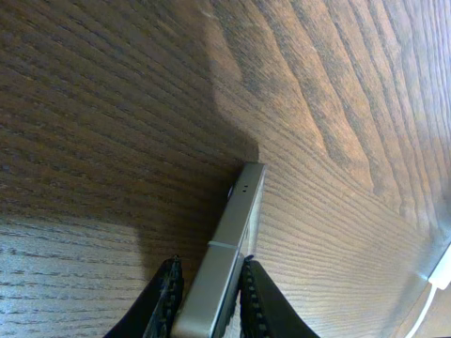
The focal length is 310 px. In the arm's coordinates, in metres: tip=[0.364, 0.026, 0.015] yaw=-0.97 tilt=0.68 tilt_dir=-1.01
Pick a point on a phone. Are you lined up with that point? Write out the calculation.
Phone: pixel (233, 211)
Spot straight below the gripper: (219, 277)
Gap right in the image: about 0.012 m
Gap up in the image: about 0.016 m
Image right, in the arm's axes = (cos(yaw), sin(yaw)) = (cos(-0.97), sin(-0.97)) = (0.565, -0.825)
Image up, in the arm's axes = (-sin(yaw), cos(yaw)) = (0.825, 0.565)
Move = gap right * image right + gap up * image up = 0.012 * (0.565, -0.825) + 0.016 * (0.825, 0.565) = (0.020, -0.001) m
New position = tip + move = (0.364, 0.026) + (0.020, -0.001) = (0.384, 0.025) m
Distance to move = sqrt(0.020^2 + (-0.001)^2) = 0.02002 m
Lined up (within 0.02 m)? 0.02002 >= 0.02, so no
